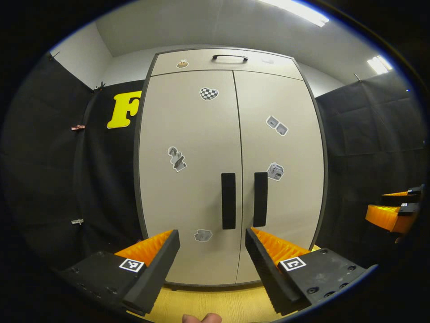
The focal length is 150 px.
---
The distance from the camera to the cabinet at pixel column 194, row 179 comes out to 30.7 centimeters.
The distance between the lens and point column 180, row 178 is 30.8 centimeters.
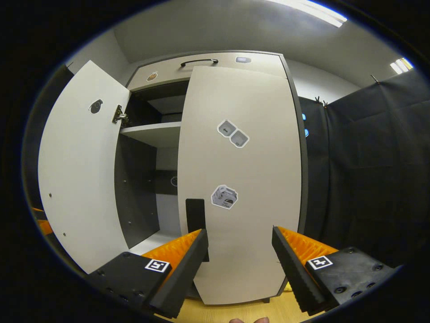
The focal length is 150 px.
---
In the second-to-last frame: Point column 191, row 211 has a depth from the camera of 30.2 centimeters.
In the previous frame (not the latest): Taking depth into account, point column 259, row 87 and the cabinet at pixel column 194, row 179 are 32.9 centimeters apart.
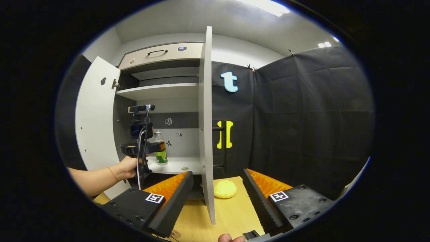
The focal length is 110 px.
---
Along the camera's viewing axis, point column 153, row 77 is 59.2 centimeters out.
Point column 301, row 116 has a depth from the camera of 62.7 centimeters.
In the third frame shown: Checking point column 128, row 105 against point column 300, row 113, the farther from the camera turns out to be point column 300, row 113.
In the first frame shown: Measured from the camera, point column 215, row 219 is 30.2 centimeters away.
